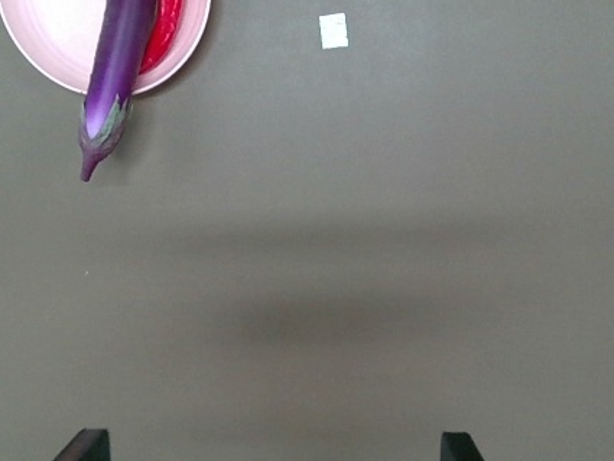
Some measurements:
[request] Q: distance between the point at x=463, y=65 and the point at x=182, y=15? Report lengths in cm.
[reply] Roughly 26.7 cm.
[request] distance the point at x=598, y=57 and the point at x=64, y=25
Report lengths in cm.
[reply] About 50.5 cm apart.
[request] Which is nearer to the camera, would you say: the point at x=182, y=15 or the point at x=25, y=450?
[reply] The point at x=182, y=15.
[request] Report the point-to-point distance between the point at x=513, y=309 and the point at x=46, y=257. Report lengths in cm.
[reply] Looks like 48.5 cm.
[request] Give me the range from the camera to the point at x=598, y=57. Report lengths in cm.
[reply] It's about 51.6 cm away.
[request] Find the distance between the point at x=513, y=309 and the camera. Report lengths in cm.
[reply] About 57.0 cm.
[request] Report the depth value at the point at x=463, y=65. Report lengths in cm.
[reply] Roughly 52.4 cm.
